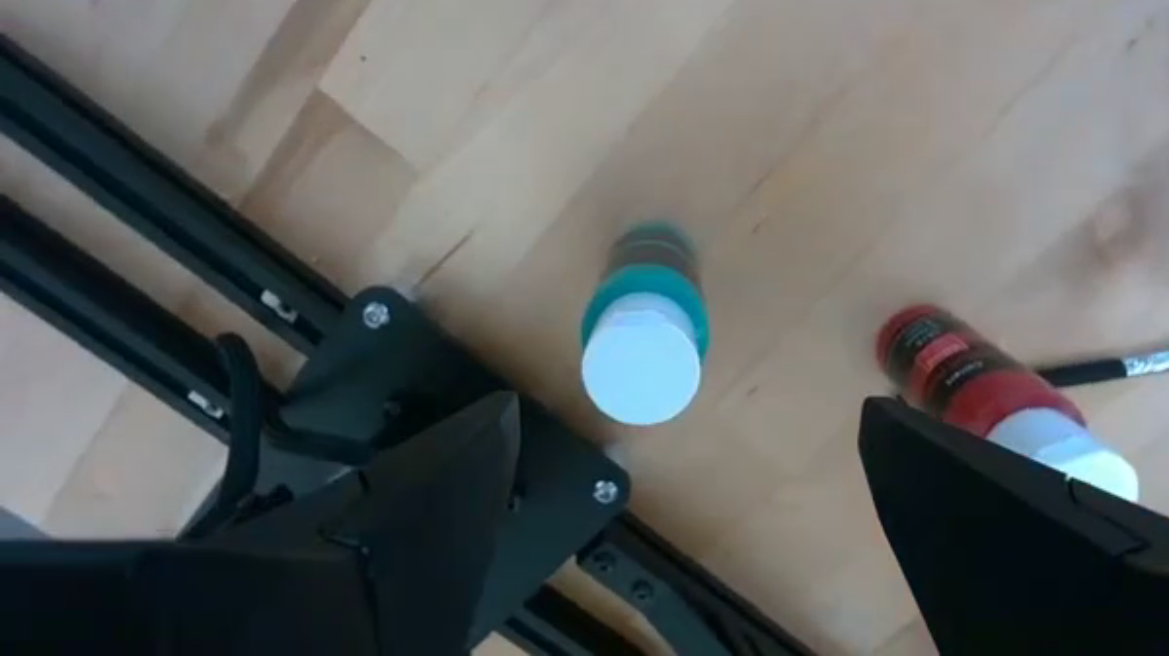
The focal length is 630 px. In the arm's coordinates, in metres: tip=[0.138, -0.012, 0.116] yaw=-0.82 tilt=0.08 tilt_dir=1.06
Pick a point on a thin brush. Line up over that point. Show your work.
Thin brush: pixel (1150, 361)
Going straight down, the gripper lands at: (678, 356)
Error right in the image ~ 0.183 m
Error up in the image ~ -0.034 m
Image right, in the arm's axes = (cos(yaw), sin(yaw)) = (cos(-0.82), sin(-0.82)) = (0.682, -0.731)
Image up, in the arm's axes = (-sin(yaw), cos(yaw)) = (0.731, 0.682)
Move = error right * image right + error up * image up = 0.183 * (0.682, -0.731) + (-0.034) * (0.731, 0.682) = (0.100, -0.157) m
Goal = tip + move = (0.138, -0.012) + (0.100, -0.157) = (0.238, -0.169) m
Length of the move = sqrt(0.100**2 + (-0.157)**2) = 0.186 m
Already lined up (within 0.02 m)? 0.186 >= 0.02, so no
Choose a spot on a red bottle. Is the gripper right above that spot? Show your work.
Red bottle: pixel (975, 388)
Going straight down, the gripper lands at: (678, 356)
Error right in the image ~ 0.086 m
Error up in the image ~ -0.022 m
Image right, in the arm's axes = (cos(yaw), sin(yaw)) = (cos(-0.82), sin(-0.82)) = (0.682, -0.731)
Image up, in the arm's axes = (-sin(yaw), cos(yaw)) = (0.731, 0.682)
Move = error right * image right + error up * image up = 0.086 * (0.682, -0.731) + (-0.022) * (0.731, 0.682) = (0.043, -0.078) m
Goal = tip + move = (0.138, -0.012) + (0.043, -0.078) = (0.181, -0.090) m
Length of the move = sqrt(0.043**2 + (-0.078)**2) = 0.089 m
Lined up (within 0.02 m)? 0.089 >= 0.02, so no
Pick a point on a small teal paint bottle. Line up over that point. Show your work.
Small teal paint bottle: pixel (643, 345)
Going straight down, the gripper lands at: (678, 356)
Error right in the image ~ -0.007 m
Error up in the image ~ 0.003 m
Image right, in the arm's axes = (cos(yaw), sin(yaw)) = (cos(-0.82), sin(-0.82)) = (0.682, -0.731)
Image up, in the arm's axes = (-sin(yaw), cos(yaw)) = (0.731, 0.682)
Move = error right * image right + error up * image up = -0.007 * (0.682, -0.731) + 0.003 * (0.731, 0.682) = (-0.003, 0.007) m
Goal = tip + move = (0.138, -0.012) + (-0.003, 0.007) = (0.135, -0.005) m
Length of the move = sqrt((-0.003)**2 + 0.007**2) = 0.008 m
Already lined up (within 0.02 m)? 0.008 < 0.02, so yes
